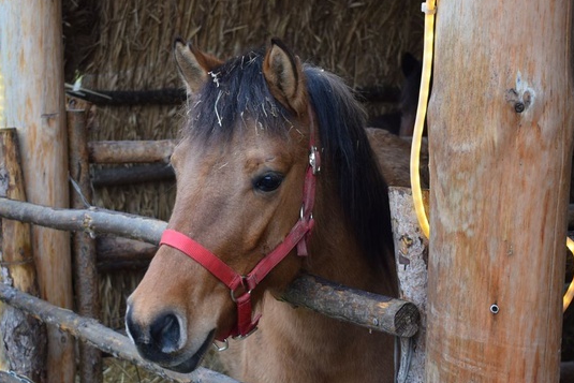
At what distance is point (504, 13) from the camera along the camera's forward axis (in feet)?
4.73

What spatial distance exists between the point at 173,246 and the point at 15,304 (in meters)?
1.45

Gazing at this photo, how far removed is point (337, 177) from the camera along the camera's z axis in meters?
2.40

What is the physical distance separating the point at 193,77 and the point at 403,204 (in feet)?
2.95

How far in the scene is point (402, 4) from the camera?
20.1 ft

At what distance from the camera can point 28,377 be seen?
308 centimetres

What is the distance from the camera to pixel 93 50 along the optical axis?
4849 mm

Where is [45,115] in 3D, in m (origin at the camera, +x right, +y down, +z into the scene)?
(-0.97, -0.31, 3.09)

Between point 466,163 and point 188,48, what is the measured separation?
1043 millimetres

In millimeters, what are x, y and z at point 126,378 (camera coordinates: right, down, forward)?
(-1003, 1164, 4816)

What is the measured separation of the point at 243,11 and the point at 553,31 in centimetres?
410

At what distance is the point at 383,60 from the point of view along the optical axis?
6.20m

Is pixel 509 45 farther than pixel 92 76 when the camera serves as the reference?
No

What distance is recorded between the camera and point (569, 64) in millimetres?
1480

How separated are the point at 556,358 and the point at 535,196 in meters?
0.32

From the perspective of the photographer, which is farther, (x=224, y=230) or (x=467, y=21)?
(x=224, y=230)

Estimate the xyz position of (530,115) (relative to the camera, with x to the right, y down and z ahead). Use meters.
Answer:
(0.44, -0.14, 1.44)

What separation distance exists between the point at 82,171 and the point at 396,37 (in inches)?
140

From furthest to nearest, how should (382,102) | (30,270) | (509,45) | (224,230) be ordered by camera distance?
(382,102), (30,270), (224,230), (509,45)

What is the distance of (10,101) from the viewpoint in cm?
308

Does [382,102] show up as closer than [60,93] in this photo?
No

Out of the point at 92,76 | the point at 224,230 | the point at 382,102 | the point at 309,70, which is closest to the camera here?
the point at 224,230

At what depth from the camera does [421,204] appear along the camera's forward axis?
5.49 feet
